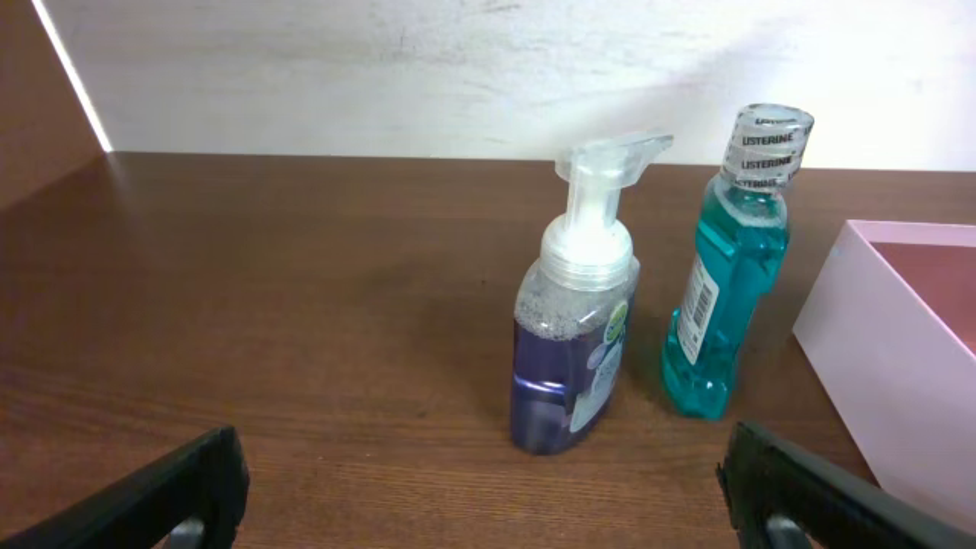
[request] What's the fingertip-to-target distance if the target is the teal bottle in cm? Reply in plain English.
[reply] About 18.9 centimeters straight-line.
